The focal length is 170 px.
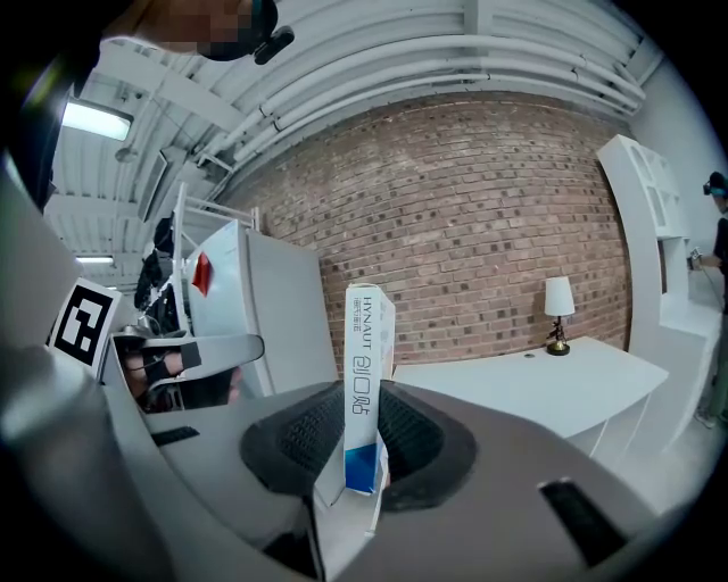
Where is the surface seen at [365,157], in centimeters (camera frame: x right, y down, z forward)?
(0.9, -86.6, 93.5)

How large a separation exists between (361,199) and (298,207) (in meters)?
0.47

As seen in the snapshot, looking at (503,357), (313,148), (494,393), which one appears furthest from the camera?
(313,148)

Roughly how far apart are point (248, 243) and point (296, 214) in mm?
693

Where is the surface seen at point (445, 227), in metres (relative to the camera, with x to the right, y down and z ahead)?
(0.432, -0.342, 0.833)

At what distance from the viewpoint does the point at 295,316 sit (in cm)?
73.0

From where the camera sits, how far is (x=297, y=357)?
69.6 cm

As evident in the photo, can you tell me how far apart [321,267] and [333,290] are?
0.556 ft

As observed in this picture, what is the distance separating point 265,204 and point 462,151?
1456mm

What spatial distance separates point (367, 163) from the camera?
934 mm

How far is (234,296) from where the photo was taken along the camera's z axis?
49.0cm

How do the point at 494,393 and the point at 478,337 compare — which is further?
the point at 478,337

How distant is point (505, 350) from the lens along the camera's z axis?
2.485 ft

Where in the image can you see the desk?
[536, 388]

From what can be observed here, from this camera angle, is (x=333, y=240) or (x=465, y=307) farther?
(x=333, y=240)

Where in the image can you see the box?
[366, 342]

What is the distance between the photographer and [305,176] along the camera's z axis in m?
1.07

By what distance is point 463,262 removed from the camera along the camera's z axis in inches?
32.11

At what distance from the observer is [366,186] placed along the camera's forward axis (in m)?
0.95
